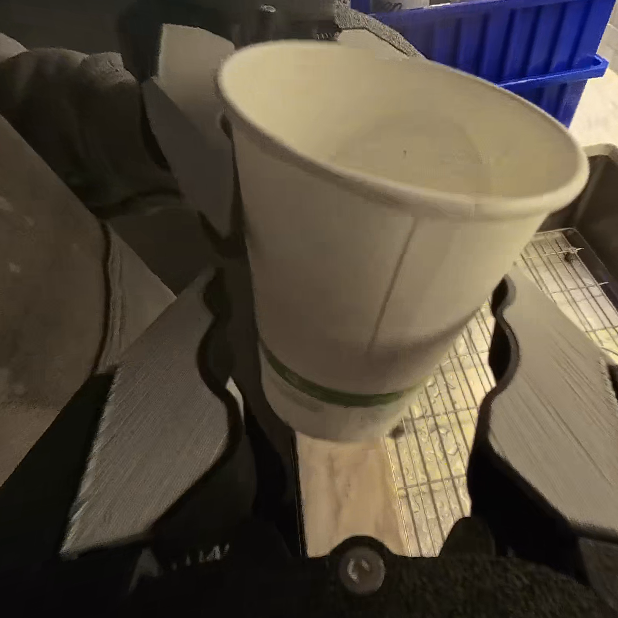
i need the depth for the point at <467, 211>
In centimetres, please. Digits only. 7.1
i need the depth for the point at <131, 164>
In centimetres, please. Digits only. 25.5
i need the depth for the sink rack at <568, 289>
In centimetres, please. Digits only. 60.4
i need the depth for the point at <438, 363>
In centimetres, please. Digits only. 12.0
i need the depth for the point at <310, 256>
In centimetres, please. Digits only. 9.0
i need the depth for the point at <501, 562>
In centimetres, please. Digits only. 5.1
